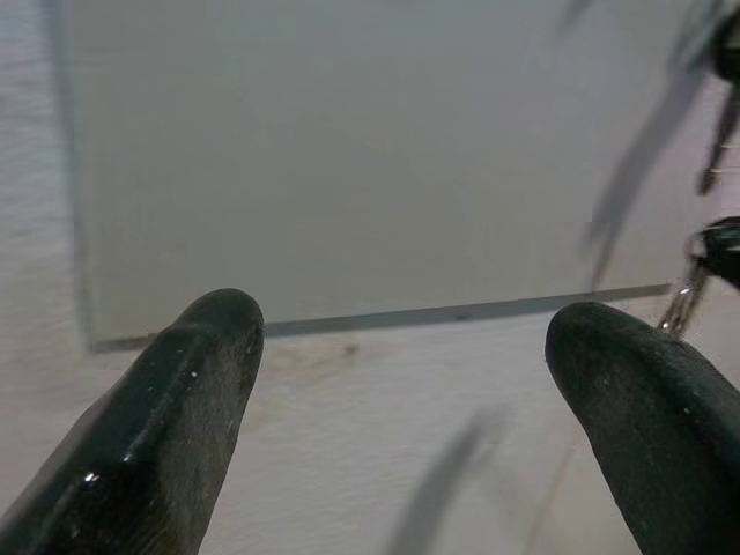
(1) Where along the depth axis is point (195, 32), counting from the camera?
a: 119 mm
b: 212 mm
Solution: a
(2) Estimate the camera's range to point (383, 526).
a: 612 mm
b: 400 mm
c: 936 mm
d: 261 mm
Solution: d
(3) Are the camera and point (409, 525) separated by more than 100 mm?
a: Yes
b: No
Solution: a
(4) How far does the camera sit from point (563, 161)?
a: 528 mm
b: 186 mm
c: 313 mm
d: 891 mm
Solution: b
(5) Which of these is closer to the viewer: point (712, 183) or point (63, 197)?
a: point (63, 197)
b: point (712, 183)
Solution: a
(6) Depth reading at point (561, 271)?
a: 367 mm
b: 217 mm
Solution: b
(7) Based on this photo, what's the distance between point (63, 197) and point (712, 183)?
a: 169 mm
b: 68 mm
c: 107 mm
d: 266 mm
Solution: d
